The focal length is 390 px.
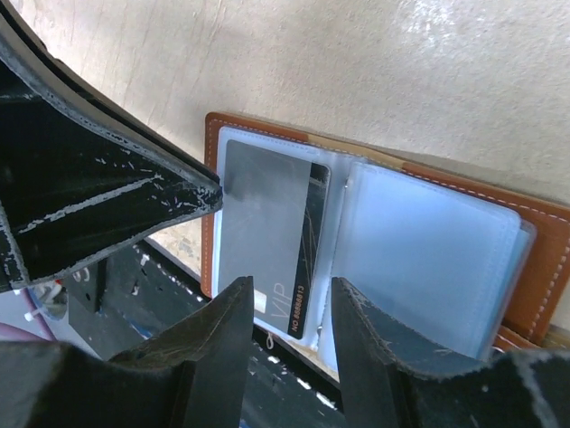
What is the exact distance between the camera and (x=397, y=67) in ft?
0.451

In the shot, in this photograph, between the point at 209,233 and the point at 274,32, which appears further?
the point at 209,233

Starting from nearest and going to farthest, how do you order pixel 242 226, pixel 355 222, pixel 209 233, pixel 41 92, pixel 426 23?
pixel 41 92
pixel 426 23
pixel 355 222
pixel 242 226
pixel 209 233

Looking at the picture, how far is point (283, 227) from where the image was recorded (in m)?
0.173

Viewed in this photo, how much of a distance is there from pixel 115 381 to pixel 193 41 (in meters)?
0.184

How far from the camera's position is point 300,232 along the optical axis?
0.168 m

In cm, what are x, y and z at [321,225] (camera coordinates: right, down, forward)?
(1.5, 0.5, 16.1)

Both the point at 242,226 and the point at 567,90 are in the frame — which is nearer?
the point at 567,90

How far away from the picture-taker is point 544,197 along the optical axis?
0.120 meters

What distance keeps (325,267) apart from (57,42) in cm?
23.9

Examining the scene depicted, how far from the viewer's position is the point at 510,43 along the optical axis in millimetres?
116

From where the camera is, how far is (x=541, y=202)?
0.380 feet

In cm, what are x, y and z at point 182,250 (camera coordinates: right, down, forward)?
(-6.1, 2.2, 23.9)

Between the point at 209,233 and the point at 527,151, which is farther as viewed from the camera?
the point at 209,233

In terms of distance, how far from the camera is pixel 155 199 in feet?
0.510

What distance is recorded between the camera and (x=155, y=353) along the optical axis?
0.074 m

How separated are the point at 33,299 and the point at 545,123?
0.437m

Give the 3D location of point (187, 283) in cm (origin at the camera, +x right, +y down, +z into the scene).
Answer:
(-6.0, 4.3, 24.1)

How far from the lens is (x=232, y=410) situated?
0.092 meters

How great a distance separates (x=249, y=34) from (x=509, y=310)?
148mm

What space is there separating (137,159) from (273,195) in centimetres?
5.8

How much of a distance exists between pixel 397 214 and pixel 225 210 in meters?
0.088

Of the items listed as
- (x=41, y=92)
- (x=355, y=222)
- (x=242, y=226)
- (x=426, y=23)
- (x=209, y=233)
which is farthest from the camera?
(x=209, y=233)
